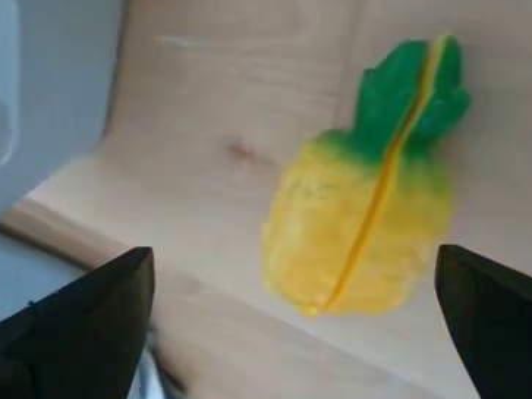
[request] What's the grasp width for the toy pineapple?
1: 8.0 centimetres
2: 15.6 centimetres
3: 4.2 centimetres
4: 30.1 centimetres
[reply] 3
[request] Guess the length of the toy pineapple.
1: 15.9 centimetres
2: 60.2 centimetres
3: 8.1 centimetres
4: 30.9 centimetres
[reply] 3
